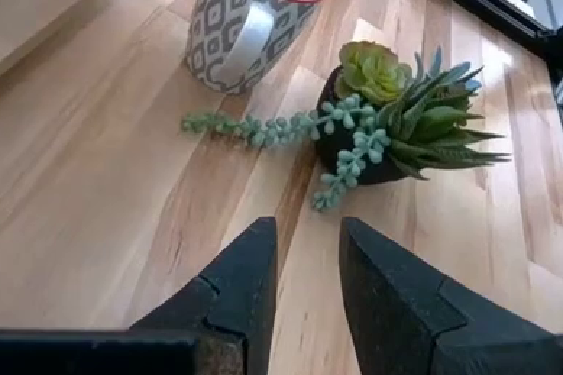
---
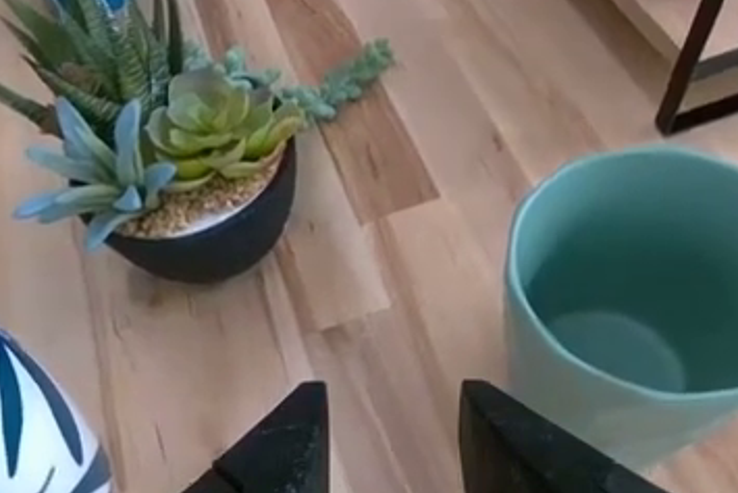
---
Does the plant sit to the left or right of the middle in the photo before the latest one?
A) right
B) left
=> A) right
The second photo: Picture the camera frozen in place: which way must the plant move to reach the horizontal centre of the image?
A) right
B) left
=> A) right
